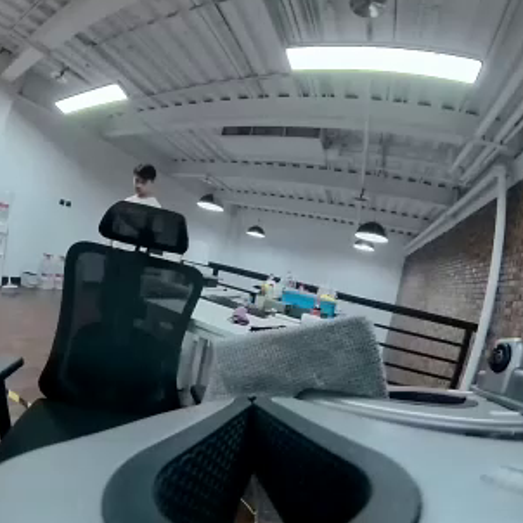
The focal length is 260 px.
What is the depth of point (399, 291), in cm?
512.5
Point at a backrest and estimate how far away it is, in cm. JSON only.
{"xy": [127, 307], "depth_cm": 87.8}
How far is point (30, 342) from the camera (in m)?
1.803
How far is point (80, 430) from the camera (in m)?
0.608
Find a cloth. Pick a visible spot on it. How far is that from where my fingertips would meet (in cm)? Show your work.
Where the fingertips would meet: pixel (262, 393), depth ≈ 11.0 cm
Cloth: pixel (331, 355), depth ≈ 12.4 cm
Ahead = object depth − fingertip depth = 12.4 − 11.0 = 1.4 cm
Right of the fingertips ≈ 3.5 cm
Down from the fingertips ≈ -1.2 cm
Straight-line distance = √(ahead² + right² + down²) = √(1.4² + 3.5² + (-1.2)²) = 4.0 cm
